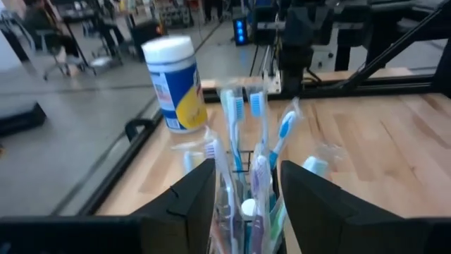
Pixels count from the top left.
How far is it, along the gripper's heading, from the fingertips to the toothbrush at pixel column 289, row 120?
Around 13.4 cm to go.

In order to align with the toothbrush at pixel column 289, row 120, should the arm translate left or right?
Should be right.

